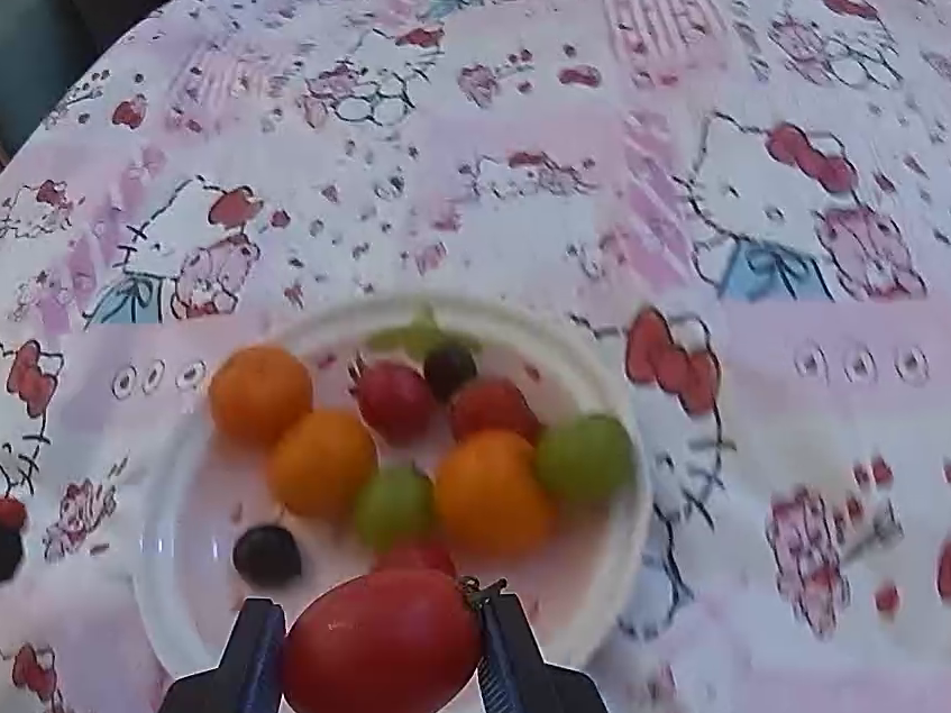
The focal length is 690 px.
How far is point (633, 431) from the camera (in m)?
0.235
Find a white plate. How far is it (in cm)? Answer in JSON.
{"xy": [206, 492], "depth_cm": 29.2}
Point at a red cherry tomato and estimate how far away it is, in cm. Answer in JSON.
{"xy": [381, 649], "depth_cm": 10.5}
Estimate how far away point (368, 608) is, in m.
0.109
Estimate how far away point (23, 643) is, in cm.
26.3
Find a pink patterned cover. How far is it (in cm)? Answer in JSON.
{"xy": [935, 264], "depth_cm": 22.4}
